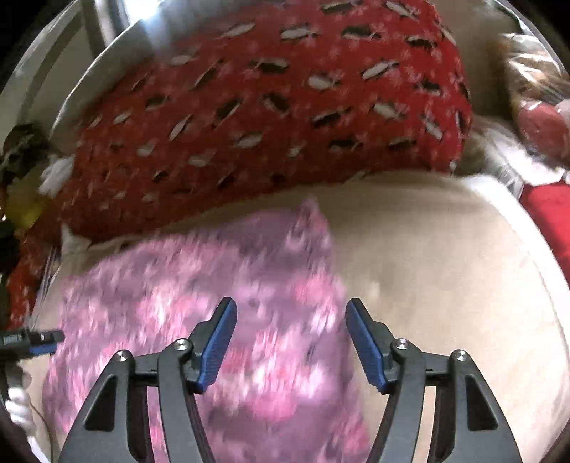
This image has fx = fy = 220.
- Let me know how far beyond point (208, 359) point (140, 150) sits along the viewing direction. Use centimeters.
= 22.3
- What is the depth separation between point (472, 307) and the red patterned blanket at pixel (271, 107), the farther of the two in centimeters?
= 13.7
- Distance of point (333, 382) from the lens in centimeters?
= 11.0
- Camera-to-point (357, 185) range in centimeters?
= 25.2
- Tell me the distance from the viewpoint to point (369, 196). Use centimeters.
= 23.3
